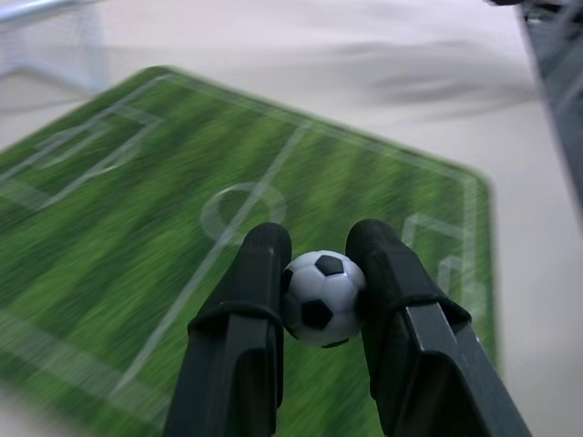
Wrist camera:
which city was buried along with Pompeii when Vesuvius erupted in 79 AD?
Herculaneum was also buried in that eruption.
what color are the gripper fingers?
The gripper fingers are black.
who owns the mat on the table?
Can't tell who owns it from the photo.
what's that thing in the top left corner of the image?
It looks like a small white goal with a net, though it's blurry.
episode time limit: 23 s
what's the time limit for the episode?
23 s
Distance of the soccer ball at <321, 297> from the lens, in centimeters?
7.5 cm from the camera.
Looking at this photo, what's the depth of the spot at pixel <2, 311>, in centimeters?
Looks like 12.3 cm.
